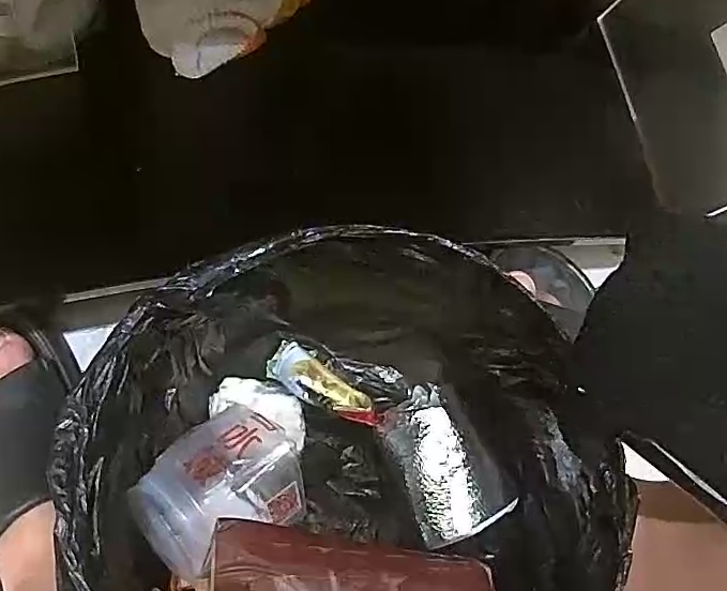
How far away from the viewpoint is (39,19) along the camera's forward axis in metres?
0.326

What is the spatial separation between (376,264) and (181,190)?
0.140 metres

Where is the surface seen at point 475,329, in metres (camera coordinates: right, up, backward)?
(0.056, -0.016, -0.328)

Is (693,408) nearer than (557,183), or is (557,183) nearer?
(693,408)

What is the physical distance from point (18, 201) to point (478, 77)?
0.314 meters

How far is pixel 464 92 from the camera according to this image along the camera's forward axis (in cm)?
44.8

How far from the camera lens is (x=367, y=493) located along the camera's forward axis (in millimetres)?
362

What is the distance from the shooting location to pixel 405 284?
32.5 cm

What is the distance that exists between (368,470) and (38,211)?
0.247 metres

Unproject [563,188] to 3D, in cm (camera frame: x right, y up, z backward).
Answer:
(14.0, 8.0, -45.4)

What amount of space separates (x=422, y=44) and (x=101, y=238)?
0.254 meters

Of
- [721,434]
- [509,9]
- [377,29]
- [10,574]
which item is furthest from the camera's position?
[509,9]

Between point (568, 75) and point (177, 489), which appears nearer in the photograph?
point (177, 489)

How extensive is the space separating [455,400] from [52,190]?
266 millimetres

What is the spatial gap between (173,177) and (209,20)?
0.320 feet

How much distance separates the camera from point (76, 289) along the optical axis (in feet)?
1.151

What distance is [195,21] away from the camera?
365mm

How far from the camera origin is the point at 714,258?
0.127 m

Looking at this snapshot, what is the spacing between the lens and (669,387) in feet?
0.403

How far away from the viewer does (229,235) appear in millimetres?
381

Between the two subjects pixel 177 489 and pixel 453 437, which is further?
pixel 453 437

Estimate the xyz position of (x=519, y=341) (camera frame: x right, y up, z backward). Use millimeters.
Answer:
(74, -20, -306)

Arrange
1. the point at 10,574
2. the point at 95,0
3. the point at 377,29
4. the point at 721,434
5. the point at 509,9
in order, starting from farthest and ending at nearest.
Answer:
the point at 509,9 > the point at 377,29 > the point at 95,0 > the point at 10,574 > the point at 721,434
